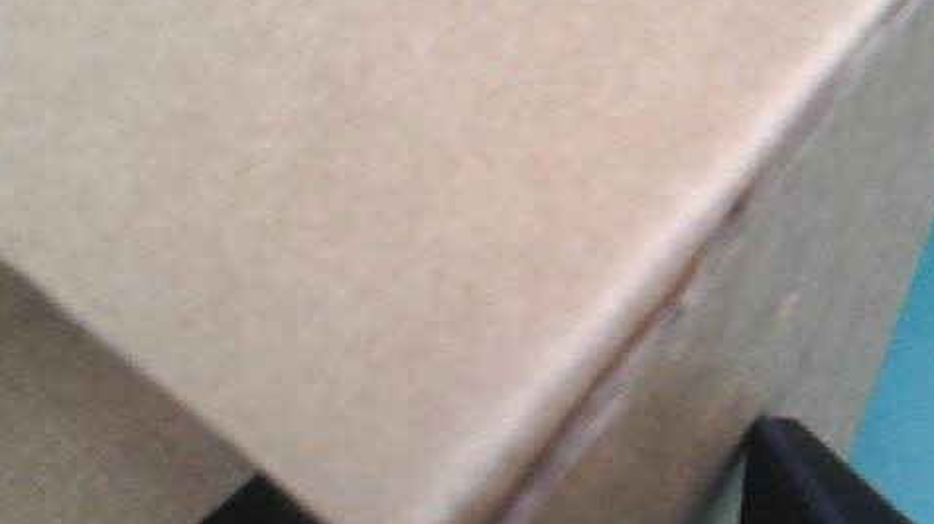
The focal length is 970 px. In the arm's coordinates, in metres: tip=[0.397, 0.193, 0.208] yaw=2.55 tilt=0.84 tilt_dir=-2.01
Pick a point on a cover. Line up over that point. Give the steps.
Cover: pixel (491, 97)
Spot straight below the gripper: (558, 484)
Offset right in the image ≈ 0.002 m
Offset up in the image ≈ 0.020 m
Image right, in the arm's axes = (cos(yaw), sin(yaw)) = (cos(2.55), sin(2.55)) = (-0.830, 0.558)
Image up, in the arm's axes = (-sin(yaw), cos(yaw)) = (-0.558, -0.830)
Move = offset right × image right + offset up × image up = 0.002 × (-0.830, 0.558) + 0.020 × (-0.558, -0.830) = (-0.013, -0.015) m
Goal = tip + move = (0.397, 0.193) + (-0.013, -0.015) = (0.384, 0.178) m
Distance to move = √((-0.013)² + (-0.015)²) = 0.01985 m
Lined up to begin with (within 0.02 m)? 0.01985 < 0.02, so yes
